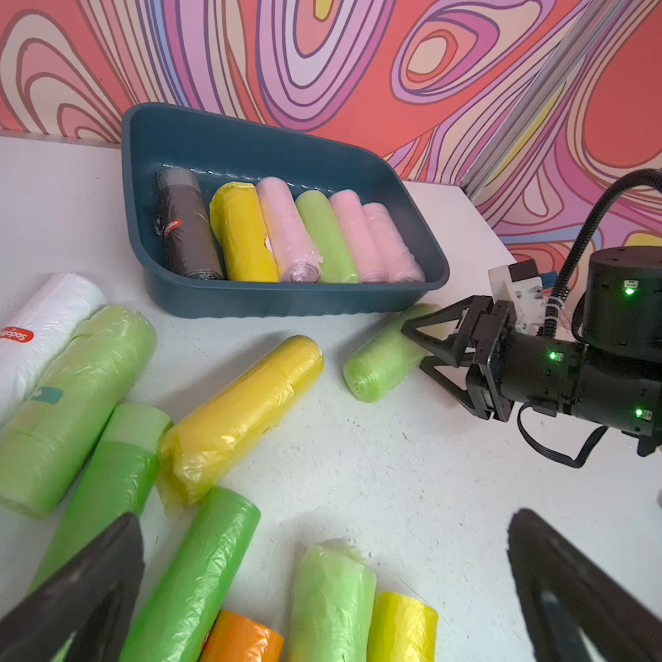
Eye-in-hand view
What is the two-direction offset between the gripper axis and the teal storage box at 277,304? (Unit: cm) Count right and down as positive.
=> [-4.2, 5.4]
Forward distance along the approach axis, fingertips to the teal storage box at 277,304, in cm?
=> 26.1
